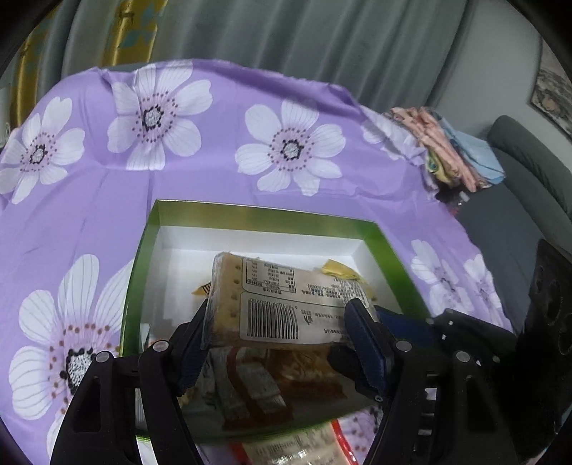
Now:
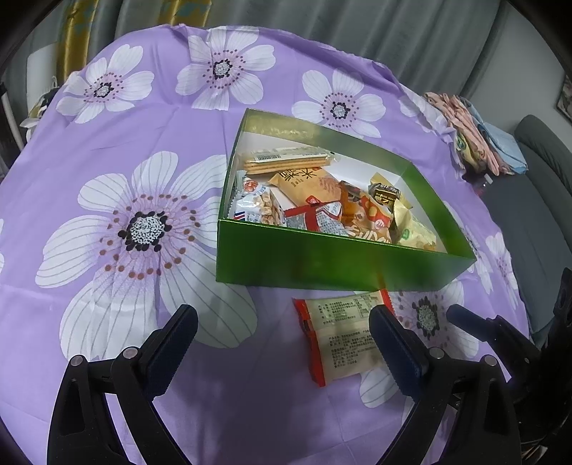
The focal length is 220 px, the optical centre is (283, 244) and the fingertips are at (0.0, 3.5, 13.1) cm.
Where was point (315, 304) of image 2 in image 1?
[252, 448]
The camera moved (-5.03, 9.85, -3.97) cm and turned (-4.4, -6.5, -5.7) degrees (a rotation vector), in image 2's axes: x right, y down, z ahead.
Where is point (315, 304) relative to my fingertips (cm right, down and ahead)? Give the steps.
In image 1: (252, 448)
Lens distortion: too large to triangulate
Estimated depth ≈ 16.9 cm
Right of the camera ≈ 2.5 cm
Down from the camera ≈ 4.8 cm
Offset = (right, down, depth) - fingertips = (2.5, 4.8, 16.9) - (0.0, 3.5, 13.1) = (2.5, 1.3, 3.8) cm
Is that point where the fingertips would close? no
